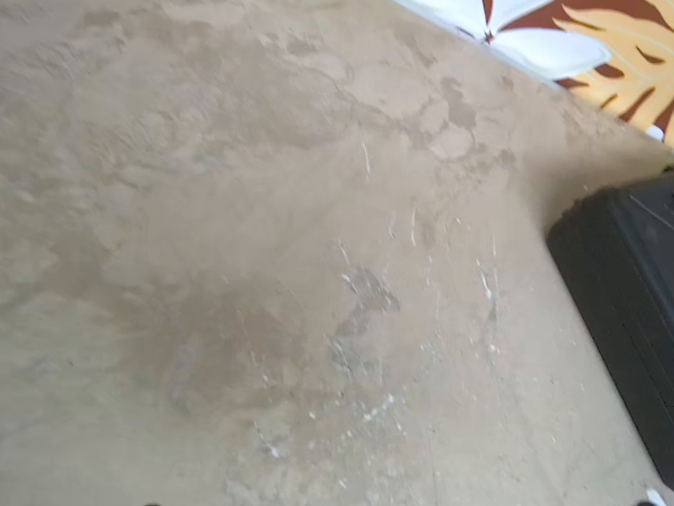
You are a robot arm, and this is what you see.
Does the point at (230, 349) or the point at (584, 157) sit farther from the camera?
a) the point at (584, 157)
b) the point at (230, 349)

a)

Please compare the point at (619, 1) and the point at (238, 10) and say which is nearer to the camera.
a) the point at (238, 10)
b) the point at (619, 1)

a)

Which has the larger depth value, the point at (197, 483) or the point at (627, 69)?
a) the point at (197, 483)
b) the point at (627, 69)

b)

Range to the point at (84, 384)?
a) 52.1 centimeters
b) 20.6 centimeters
c) 32.7 centimeters
d) 12.9 centimeters

b)

Between the point at (197, 483) and the point at (627, 69), how far is it?
a) 18.0 centimeters
b) 29.7 centimeters
c) 49.1 centimeters
d) 10.9 centimeters

c)

